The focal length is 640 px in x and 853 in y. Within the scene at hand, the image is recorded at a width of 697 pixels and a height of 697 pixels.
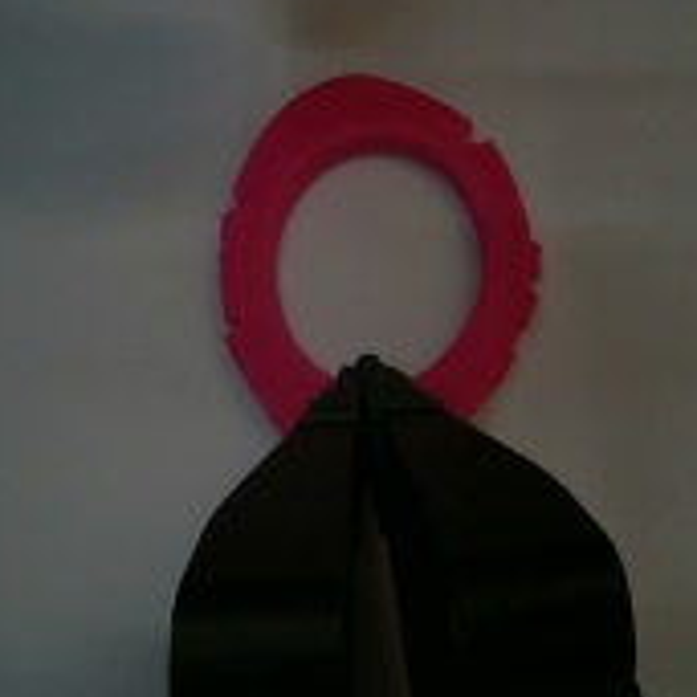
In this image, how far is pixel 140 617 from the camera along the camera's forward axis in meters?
0.136

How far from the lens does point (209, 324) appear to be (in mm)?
155

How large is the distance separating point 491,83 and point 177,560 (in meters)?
0.124

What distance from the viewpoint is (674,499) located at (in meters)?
0.143

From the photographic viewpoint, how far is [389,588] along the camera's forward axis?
0.132 meters

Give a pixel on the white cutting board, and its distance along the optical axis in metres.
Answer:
[686, 397], 0.150 metres

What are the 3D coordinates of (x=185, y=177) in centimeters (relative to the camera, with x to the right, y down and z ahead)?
(-4.3, -3.4, 16.8)

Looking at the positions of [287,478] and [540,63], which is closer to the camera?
[287,478]

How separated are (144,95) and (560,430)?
0.129m

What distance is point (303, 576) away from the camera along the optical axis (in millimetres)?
76

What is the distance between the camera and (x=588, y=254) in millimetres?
161

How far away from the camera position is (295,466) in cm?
10.1

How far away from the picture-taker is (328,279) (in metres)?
0.159

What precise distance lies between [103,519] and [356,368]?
6.2cm

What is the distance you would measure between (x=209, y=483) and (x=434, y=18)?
11.7 cm

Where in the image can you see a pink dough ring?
(385, 234)

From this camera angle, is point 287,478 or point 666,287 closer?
point 287,478

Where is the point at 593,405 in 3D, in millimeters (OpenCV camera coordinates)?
(57, 10, 149)
